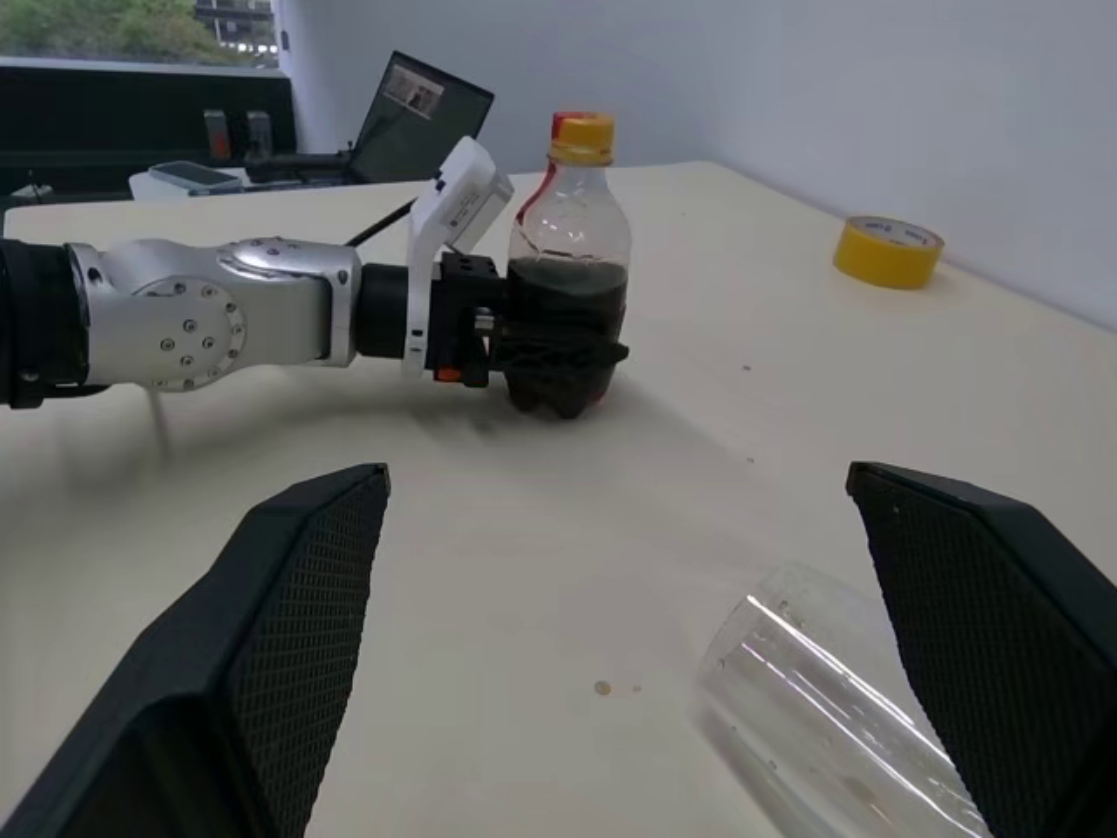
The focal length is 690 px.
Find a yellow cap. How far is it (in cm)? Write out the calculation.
Location: (580, 138)
Opposite edges: (552, 136), (612, 140)
Span in pixels = sqrt((612 - 552)^2 + (140 - 136)^2) = 60 px
Physical span: about 3.0 cm
Depth = focal length * physical span / span in pixels = 690 * 3.0 / 60 = 34.5 cm
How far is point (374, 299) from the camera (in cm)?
33.3
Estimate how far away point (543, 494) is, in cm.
33.2
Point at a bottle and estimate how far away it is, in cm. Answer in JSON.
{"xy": [571, 236], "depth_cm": 34.3}
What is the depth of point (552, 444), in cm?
36.5
